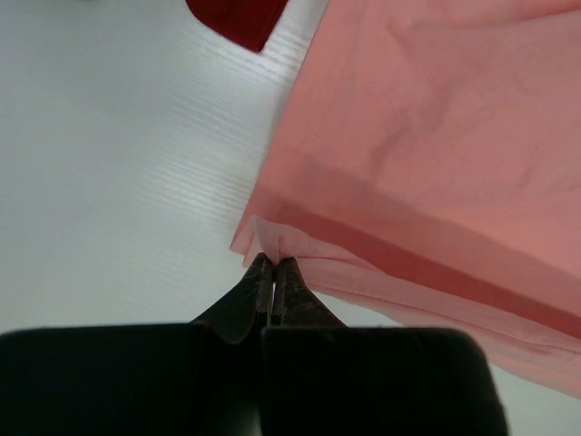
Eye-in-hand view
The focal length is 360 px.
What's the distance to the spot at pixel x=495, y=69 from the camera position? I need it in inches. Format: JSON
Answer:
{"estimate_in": 8}
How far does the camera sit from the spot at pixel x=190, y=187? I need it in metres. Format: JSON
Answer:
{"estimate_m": 0.24}
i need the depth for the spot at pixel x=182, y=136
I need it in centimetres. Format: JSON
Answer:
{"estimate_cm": 22}
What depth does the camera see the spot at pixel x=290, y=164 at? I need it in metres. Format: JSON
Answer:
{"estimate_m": 0.22}
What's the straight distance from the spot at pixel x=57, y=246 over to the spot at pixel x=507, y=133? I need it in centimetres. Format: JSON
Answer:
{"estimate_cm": 31}
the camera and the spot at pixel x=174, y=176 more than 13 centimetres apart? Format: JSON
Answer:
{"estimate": true}
